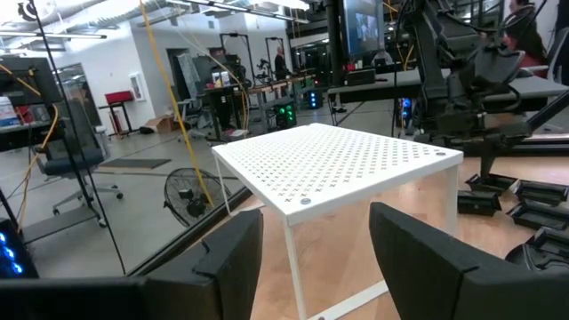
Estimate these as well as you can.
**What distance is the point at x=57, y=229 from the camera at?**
Around 238.4 centimeters

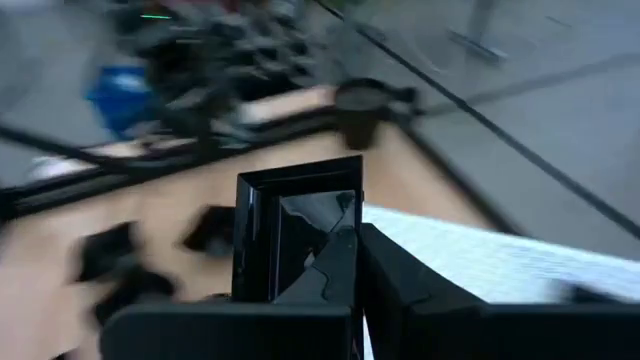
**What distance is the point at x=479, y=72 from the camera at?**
Around 249.4 centimeters

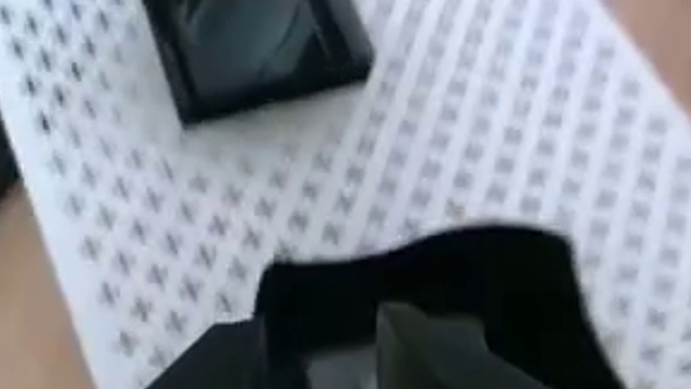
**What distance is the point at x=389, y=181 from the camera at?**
Around 26.1 centimeters

